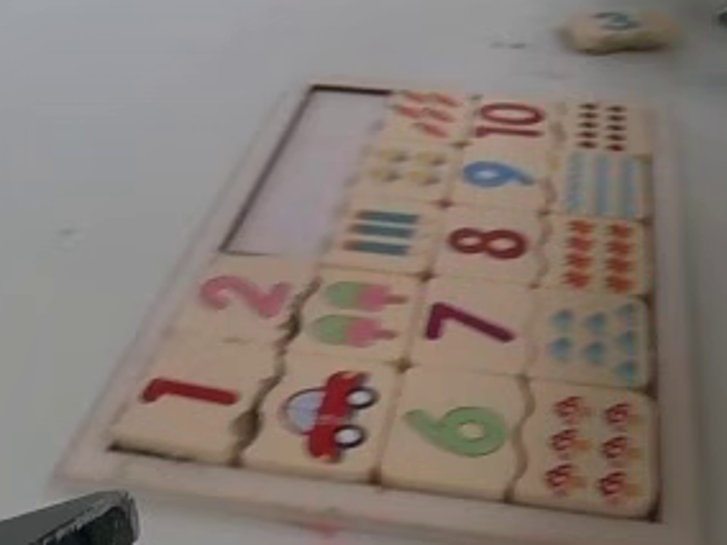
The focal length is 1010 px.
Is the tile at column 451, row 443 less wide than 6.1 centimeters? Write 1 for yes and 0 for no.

1

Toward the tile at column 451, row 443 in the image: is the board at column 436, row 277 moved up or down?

Down.

